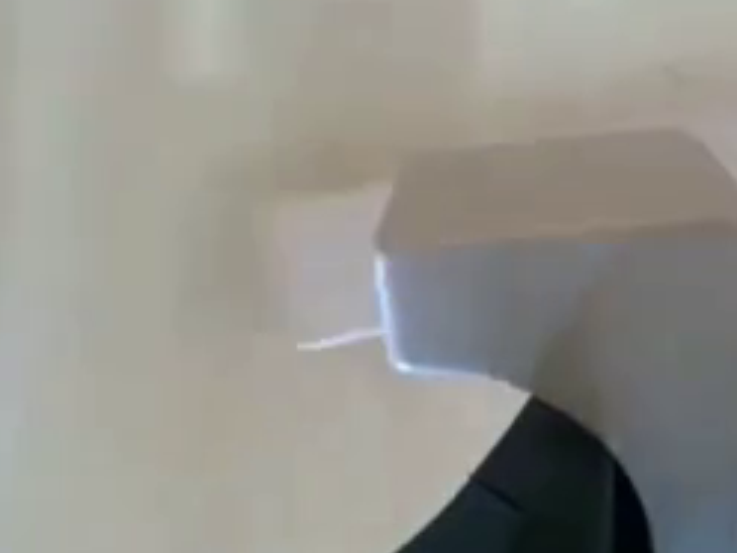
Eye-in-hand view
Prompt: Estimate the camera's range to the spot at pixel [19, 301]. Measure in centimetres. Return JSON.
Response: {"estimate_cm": 22.4}

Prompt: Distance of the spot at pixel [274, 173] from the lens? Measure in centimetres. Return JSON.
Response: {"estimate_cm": 21.0}

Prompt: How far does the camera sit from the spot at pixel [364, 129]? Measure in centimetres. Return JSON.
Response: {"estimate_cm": 20.5}

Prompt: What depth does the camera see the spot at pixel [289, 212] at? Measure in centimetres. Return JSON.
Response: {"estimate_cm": 21.1}

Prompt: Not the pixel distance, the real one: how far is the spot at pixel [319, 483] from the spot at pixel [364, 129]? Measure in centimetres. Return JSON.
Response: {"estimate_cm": 7.8}

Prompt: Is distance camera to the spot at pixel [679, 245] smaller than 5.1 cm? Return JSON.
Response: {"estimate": false}

